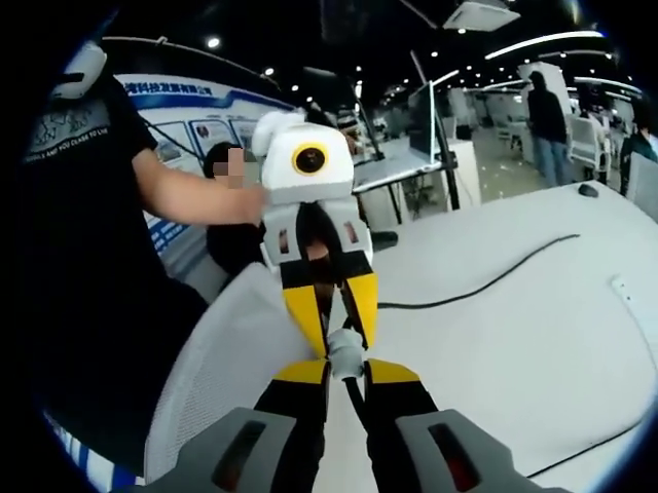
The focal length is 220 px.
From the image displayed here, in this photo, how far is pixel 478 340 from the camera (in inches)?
9.76

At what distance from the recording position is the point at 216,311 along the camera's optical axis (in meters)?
0.283

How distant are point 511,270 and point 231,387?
20.04 inches

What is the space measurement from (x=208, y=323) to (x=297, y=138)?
27.4cm

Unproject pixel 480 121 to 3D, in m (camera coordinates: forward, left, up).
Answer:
(3.452, -3.202, 3.017)

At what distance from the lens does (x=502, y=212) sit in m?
0.484

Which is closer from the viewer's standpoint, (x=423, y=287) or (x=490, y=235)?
(x=423, y=287)

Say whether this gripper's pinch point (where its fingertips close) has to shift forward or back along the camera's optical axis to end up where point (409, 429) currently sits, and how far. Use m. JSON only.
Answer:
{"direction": "back", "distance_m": 0.080}

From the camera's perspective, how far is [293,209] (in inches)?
7.10

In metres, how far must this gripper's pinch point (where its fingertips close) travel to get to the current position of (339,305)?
0.300

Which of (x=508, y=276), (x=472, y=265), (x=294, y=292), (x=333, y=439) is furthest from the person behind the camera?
(x=472, y=265)

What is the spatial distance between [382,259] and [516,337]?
0.345 metres

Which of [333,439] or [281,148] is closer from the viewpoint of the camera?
[281,148]

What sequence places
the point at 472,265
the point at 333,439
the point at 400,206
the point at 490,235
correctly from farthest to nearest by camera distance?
the point at 400,206, the point at 490,235, the point at 472,265, the point at 333,439

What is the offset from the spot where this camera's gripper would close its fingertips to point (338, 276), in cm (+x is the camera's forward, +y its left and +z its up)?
(2.5, 0.4, 4.7)

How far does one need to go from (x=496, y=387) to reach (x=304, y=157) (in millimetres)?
325

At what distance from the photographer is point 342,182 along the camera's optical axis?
172 millimetres

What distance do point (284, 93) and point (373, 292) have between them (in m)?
4.106

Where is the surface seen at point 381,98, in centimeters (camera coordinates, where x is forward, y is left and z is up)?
(358.0, -88.7, 323.9)

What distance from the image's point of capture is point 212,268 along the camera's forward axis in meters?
1.371

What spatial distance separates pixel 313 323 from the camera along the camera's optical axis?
0.125 meters

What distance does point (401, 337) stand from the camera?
31.1 centimetres

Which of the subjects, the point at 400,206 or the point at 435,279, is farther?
the point at 400,206

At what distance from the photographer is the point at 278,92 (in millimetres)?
2783

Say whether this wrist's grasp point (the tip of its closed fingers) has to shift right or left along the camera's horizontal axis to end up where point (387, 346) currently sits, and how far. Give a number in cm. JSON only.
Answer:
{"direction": "right", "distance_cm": 6.9}

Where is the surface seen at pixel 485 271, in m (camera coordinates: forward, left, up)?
(0.348, -0.281, -0.032)

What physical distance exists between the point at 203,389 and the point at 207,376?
0.070 feet
